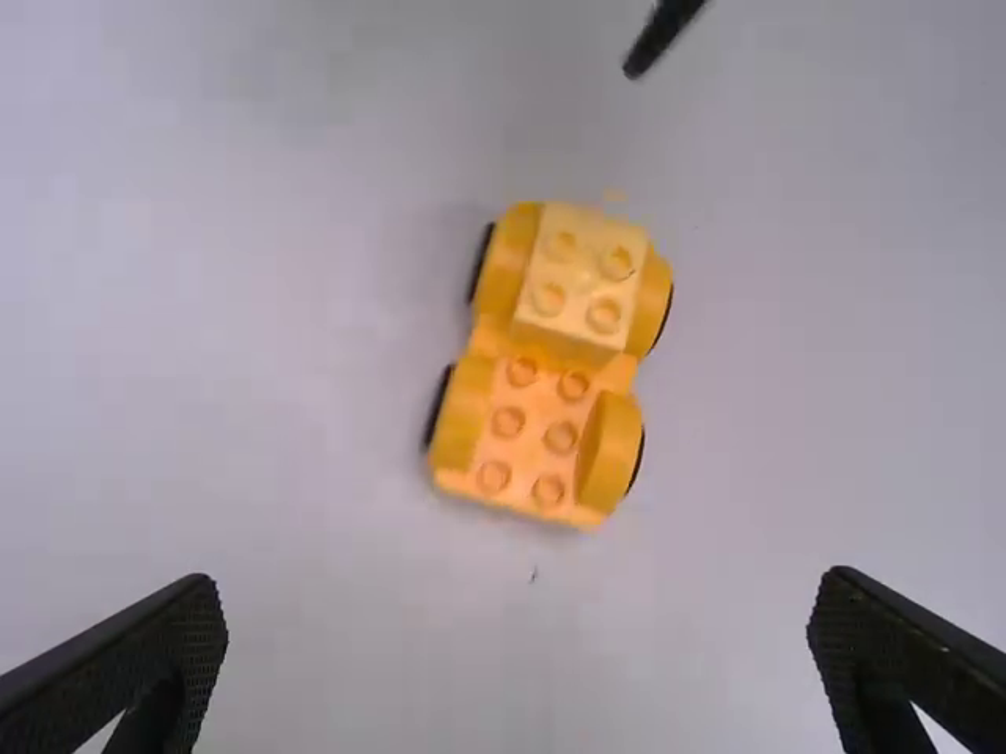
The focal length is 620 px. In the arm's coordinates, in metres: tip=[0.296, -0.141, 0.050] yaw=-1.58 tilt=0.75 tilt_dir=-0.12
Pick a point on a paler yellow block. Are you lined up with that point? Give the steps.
Paler yellow block: pixel (582, 281)
Where the gripper would land, going straight down: (489, 586)
Error right in the image ≈ 0.022 m
Error up in the image ≈ 0.078 m
Image right, in the arm's axes = (cos(yaw), sin(yaw)) = (cos(-1.58), sin(-1.58)) = (-0.009, -1.000)
Image up, in the arm's axes = (-sin(yaw), cos(yaw)) = (1.000, -0.009)
Move = error right * image right + error up * image up = 0.022 * (-0.009, -1.000) + 0.078 * (1.000, -0.009) = (0.078, -0.023) m
Target = tip + move = (0.296, -0.141) + (0.078, -0.023) = (0.374, -0.164) m
Length of the move = sqrt(0.078^2 + (-0.023)^2) = 0.081 m
Lined up (within 0.02 m)? 0.081 >= 0.02, so no
